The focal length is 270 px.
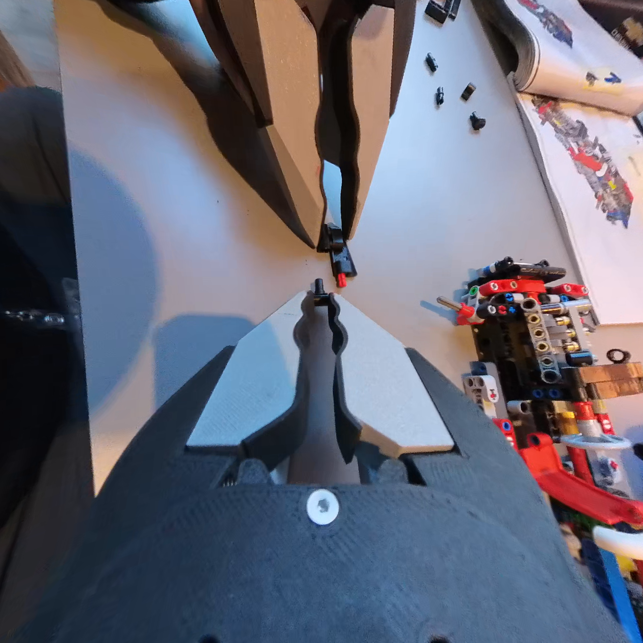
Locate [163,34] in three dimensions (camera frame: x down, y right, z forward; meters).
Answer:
(-0.189, -0.104, 0.178)

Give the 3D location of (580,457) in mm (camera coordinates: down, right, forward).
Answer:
(74, 142, 148)

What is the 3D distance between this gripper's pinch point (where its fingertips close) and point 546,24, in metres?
0.42

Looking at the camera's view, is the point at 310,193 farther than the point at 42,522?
No

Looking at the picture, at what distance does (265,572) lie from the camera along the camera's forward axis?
42 millimetres

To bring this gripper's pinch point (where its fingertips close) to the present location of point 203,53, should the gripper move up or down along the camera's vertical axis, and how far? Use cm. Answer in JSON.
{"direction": "up", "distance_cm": 16.8}

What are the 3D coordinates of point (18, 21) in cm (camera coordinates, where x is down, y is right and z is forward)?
(-96.9, -97.7, 87.1)

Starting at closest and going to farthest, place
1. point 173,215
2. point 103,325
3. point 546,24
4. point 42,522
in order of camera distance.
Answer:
point 103,325 → point 173,215 → point 42,522 → point 546,24

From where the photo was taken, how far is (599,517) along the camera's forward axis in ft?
0.37

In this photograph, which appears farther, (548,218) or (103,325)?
(548,218)

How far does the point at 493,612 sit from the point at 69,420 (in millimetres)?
249

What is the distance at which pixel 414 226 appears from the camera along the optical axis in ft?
0.64

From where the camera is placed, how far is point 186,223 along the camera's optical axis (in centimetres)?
15.0

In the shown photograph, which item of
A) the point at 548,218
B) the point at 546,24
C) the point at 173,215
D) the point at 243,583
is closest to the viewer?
the point at 243,583

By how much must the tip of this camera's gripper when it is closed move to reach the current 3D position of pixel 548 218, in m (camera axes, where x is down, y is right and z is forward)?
(-0.078, 0.204, 0.088)

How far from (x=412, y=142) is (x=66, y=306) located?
0.29 meters

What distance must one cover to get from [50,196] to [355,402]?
31.4cm

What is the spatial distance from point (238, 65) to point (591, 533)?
253mm

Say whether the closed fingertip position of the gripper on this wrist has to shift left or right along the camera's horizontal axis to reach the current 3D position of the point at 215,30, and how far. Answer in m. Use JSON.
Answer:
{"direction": "left", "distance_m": 0.040}

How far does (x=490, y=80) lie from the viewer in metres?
0.27

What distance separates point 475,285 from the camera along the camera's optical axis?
7.18 inches

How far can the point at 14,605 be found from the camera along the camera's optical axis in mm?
157

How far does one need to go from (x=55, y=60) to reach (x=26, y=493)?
1357 mm

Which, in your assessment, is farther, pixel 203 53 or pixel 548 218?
pixel 548 218

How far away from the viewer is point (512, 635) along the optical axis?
3.7 centimetres

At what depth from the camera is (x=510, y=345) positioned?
16.5 centimetres

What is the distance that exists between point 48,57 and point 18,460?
1360 mm
